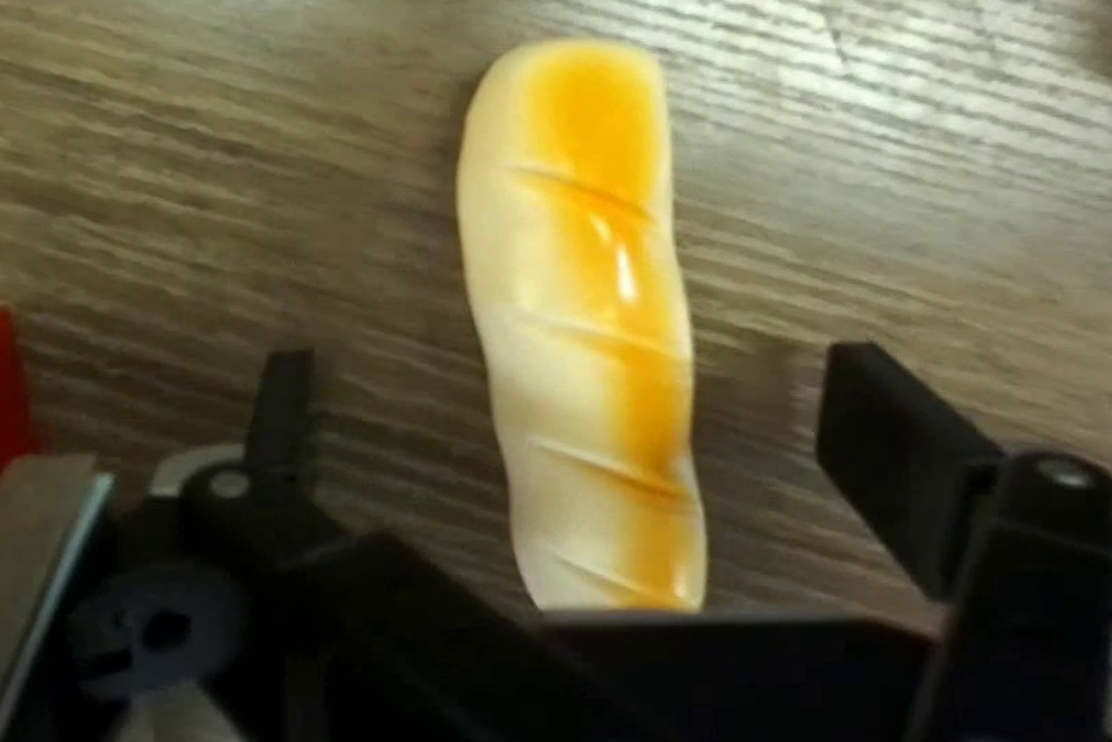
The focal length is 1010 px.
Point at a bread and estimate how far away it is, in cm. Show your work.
Pixel: (566, 163)
Endpoints: (482, 340), (688, 318)
Span in pixels = sqrt((688 - 482)^2 + (340 - 318)^2) = 207 px
Actual span: about 3.0 cm
Depth = focal length * actual span / span in pixels = 1010 * 3.0 / 207 = 14.6 cm
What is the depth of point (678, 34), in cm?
16.3
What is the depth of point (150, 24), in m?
0.161
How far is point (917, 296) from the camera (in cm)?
16.8
